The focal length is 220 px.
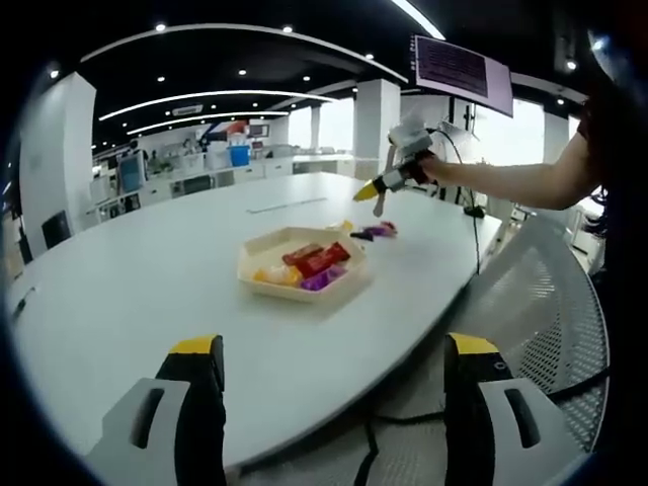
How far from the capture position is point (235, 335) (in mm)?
216

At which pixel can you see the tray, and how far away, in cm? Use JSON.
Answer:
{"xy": [300, 271], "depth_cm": 30.7}

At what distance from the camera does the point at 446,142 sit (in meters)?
0.87

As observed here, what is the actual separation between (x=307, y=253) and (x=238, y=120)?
6.80 meters

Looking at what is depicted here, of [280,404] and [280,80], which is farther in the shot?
[280,80]

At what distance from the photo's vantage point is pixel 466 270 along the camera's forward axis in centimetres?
35.2

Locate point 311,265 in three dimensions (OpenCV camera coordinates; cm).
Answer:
(-3.2, 3.0, 31.4)

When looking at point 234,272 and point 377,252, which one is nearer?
point 234,272

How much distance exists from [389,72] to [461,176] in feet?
13.69

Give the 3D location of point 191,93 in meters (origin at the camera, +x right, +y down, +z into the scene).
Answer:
(-3.266, -3.524, 3.182)

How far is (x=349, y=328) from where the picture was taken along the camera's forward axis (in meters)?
0.24

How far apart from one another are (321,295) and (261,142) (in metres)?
5.59

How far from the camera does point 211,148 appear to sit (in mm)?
2046

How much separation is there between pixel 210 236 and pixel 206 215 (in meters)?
0.20

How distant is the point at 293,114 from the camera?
5365mm

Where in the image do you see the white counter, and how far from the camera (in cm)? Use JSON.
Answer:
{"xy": [152, 294], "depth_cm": 25.4}

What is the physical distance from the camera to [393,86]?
3.50 m

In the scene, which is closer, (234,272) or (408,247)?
(234,272)

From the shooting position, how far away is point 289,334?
22.7 centimetres
